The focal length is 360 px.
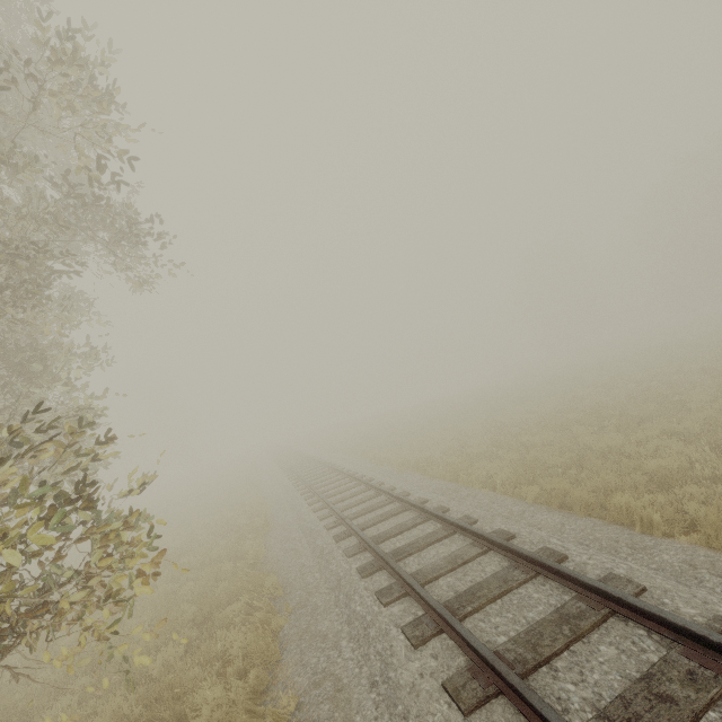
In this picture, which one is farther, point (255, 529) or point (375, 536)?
point (255, 529)

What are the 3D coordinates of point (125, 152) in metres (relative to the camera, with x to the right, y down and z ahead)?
(-3.71, -3.28, 5.69)

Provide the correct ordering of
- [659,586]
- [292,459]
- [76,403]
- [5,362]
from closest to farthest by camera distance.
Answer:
[659,586]
[76,403]
[5,362]
[292,459]

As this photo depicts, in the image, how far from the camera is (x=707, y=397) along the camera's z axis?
11938mm

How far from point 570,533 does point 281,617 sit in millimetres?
5113

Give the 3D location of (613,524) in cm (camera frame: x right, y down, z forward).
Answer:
(426, 276, 610)

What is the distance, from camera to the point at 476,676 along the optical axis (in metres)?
3.58

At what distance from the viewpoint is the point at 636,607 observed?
11.9 feet

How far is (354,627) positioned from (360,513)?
14.8 ft

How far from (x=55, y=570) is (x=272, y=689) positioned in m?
3.28

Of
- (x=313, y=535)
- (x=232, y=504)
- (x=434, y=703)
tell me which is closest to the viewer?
(x=434, y=703)

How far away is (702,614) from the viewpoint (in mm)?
3549

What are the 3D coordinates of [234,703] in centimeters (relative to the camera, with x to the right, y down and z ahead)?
(-178, 481, 507)

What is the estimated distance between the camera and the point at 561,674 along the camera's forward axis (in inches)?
134

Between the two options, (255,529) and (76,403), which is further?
(255,529)

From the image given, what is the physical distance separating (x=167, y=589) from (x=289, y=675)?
6.39m

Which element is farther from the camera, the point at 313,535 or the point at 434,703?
the point at 313,535

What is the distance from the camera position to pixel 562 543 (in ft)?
18.2
